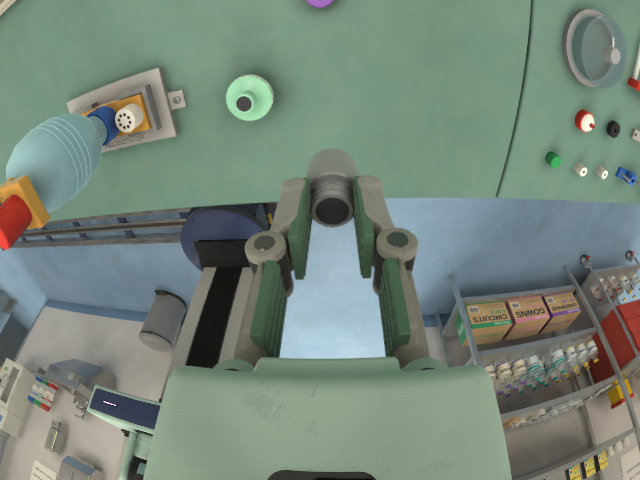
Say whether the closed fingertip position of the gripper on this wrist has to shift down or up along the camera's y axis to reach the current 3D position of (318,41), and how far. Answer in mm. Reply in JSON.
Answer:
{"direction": "up", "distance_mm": 204}

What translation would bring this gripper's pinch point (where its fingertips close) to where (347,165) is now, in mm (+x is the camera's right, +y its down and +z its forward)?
(8, -27, 12)

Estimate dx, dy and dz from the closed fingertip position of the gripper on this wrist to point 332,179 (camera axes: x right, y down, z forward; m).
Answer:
(0.000, -0.018, 0.005)

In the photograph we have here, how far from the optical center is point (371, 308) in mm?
1898

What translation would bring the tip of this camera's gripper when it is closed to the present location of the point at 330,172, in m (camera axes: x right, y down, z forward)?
(-0.001, -0.021, 0.003)

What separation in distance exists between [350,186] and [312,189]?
19 mm

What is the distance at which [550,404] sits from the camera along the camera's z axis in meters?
0.978

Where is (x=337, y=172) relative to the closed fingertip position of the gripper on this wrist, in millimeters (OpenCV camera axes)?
(3, -21, 3)

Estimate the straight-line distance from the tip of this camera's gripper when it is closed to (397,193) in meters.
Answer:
0.292

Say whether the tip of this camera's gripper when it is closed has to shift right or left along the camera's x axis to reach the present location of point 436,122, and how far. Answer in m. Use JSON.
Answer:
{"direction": "right", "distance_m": 0.139}

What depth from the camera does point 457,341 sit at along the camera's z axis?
1765 mm

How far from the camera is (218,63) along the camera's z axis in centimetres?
28.9

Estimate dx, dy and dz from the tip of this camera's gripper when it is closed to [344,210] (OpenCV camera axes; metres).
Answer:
(0.006, -0.002, 0.003)

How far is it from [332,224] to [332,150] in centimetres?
4.3

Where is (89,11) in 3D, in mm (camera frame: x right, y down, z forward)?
(-296, -293, 217)

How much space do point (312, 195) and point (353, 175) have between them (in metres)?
0.023

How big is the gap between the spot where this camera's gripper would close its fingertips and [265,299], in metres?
0.061

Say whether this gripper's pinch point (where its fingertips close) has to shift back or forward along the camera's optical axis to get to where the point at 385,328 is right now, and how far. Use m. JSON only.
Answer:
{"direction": "back", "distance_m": 0.042}

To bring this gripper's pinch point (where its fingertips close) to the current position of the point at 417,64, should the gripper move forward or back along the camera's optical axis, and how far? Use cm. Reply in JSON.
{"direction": "forward", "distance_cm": 14.8}

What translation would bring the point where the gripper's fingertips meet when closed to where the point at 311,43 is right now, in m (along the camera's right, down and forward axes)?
(-0.015, -0.203, 0.140)
